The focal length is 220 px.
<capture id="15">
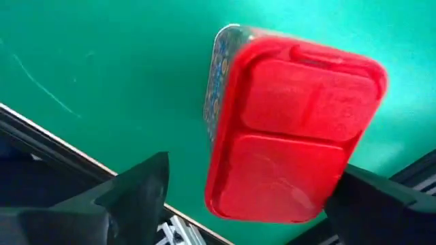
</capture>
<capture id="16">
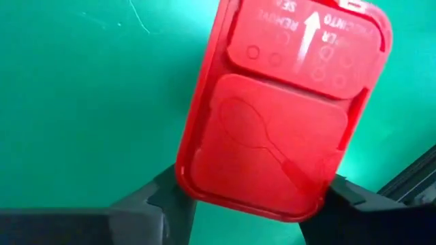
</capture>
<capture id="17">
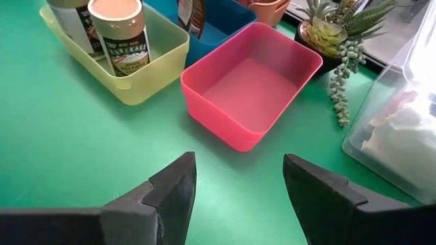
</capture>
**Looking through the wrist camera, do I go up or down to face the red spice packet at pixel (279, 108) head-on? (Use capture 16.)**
up

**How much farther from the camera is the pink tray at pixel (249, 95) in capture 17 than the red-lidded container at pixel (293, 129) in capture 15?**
28.3 cm

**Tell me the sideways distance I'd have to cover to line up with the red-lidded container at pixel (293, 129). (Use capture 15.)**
1.2 cm right

